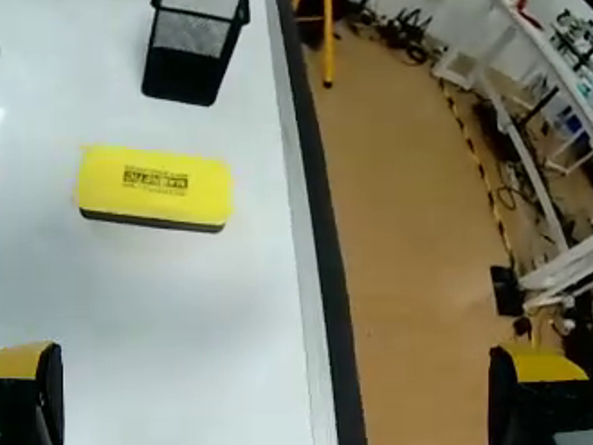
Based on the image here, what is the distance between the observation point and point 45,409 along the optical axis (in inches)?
2.62

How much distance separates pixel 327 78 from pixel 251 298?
5.345ft

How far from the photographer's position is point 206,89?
0.326 m

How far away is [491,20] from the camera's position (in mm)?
2427

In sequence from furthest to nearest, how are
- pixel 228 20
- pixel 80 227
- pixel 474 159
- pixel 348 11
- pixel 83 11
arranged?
pixel 348 11, pixel 474 159, pixel 83 11, pixel 228 20, pixel 80 227

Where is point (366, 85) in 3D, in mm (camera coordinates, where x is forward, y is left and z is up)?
(1891, -378, 715)

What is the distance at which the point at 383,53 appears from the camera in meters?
2.172

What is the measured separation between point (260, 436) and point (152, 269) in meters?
0.133

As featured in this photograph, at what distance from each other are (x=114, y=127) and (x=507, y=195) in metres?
2.148

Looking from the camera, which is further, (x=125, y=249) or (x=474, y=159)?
(x=474, y=159)

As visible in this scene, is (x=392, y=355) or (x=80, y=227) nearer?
(x=80, y=227)

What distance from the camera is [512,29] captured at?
6.367 ft

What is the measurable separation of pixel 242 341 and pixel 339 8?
83.87 inches

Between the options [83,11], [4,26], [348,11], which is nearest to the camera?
[4,26]

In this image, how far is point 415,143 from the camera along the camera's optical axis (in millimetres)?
1802

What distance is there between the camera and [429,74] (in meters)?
2.297

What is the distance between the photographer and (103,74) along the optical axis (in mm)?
306

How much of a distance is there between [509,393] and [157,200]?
22.8cm

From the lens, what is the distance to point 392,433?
104.9 cm

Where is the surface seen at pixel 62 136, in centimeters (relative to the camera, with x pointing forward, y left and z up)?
(26.0, 18.9, 6.7)

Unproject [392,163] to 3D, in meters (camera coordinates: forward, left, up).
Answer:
(1.653, -0.430, 0.261)

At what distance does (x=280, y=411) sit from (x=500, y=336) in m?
1.523

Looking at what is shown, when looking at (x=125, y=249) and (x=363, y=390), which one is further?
(x=363, y=390)
